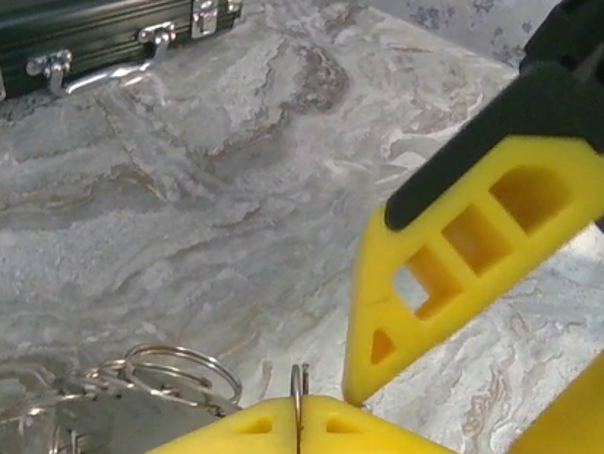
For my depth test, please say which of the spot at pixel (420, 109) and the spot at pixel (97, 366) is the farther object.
the spot at pixel (420, 109)
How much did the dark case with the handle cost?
The photo can't show what the case cost.
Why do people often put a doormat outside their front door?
So that people can wipe dirt off their shoes before coming inside.
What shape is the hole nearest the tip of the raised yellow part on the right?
Roughly triangular
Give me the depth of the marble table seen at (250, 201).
40.7 centimetres
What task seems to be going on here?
Picking up or handling metal rings
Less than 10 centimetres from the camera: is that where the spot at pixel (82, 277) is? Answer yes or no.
no
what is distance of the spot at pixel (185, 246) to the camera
36.8 centimetres
